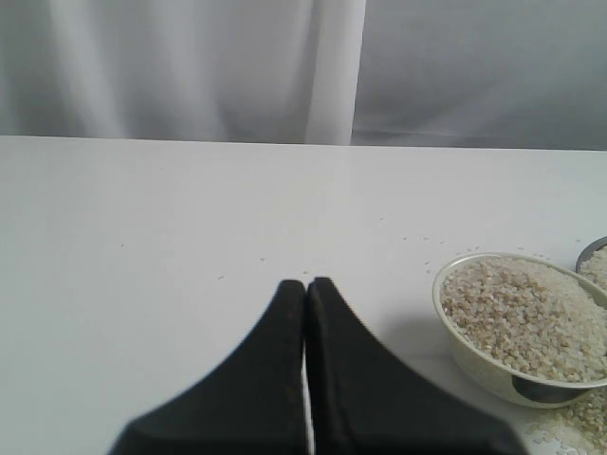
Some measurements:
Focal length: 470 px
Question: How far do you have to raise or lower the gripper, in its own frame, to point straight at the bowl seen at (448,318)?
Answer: 4.2 inches down

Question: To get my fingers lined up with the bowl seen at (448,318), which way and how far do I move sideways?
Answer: 3.7 inches right

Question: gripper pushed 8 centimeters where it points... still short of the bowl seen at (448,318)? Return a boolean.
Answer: true

